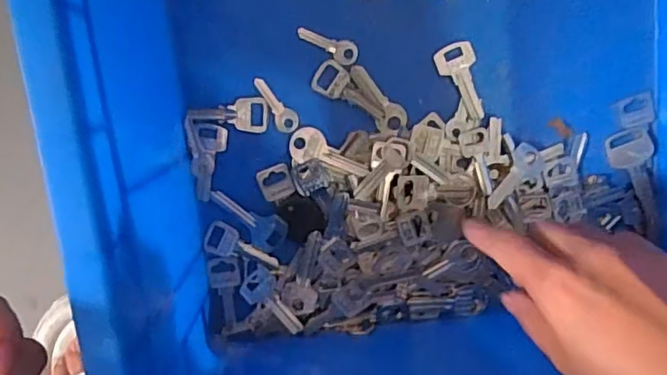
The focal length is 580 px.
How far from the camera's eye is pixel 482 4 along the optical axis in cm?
34.9

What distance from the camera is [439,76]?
356 millimetres

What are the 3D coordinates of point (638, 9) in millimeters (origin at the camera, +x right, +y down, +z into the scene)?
(186, -109, 352)

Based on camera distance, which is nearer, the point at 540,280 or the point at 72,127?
the point at 72,127

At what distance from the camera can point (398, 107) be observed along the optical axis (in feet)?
1.177

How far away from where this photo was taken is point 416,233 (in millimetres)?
364

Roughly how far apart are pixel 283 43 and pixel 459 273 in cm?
18.4

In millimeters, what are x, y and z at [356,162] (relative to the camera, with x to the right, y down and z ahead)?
(14, -16, 361)

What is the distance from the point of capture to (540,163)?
14.48 inches

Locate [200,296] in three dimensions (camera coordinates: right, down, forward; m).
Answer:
(-0.082, 0.067, 0.352)

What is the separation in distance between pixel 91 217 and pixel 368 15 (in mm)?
211

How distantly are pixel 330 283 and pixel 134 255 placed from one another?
154 mm

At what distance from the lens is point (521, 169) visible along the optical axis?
0.363m

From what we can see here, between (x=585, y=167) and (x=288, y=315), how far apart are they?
21.5 centimetres

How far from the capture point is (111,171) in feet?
0.757

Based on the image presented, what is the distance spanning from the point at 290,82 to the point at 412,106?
7.8 centimetres

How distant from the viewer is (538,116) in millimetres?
366

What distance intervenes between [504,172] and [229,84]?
18.1 centimetres

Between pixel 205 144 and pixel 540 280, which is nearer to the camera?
pixel 540 280

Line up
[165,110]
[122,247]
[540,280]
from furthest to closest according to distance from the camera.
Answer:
[165,110]
[540,280]
[122,247]

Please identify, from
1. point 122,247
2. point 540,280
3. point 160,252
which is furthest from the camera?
point 160,252

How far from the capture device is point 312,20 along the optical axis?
0.348 metres

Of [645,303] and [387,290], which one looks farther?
[387,290]
